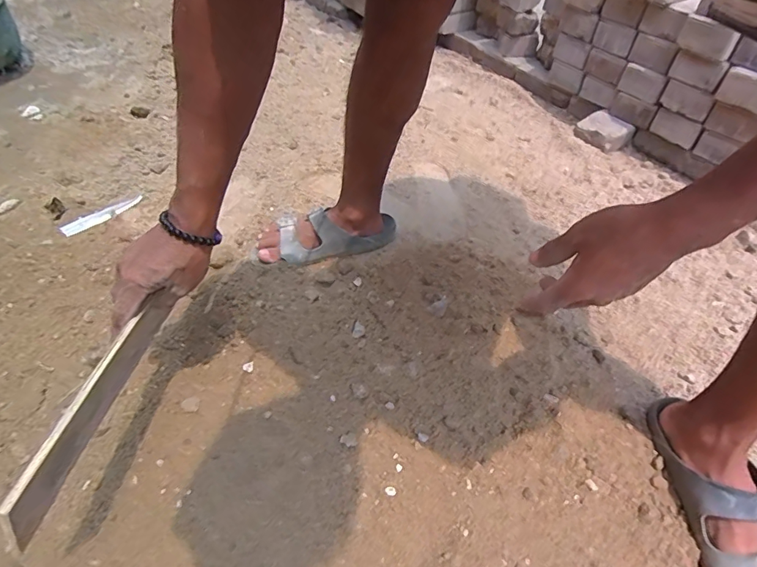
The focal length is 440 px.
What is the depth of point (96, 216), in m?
0.829
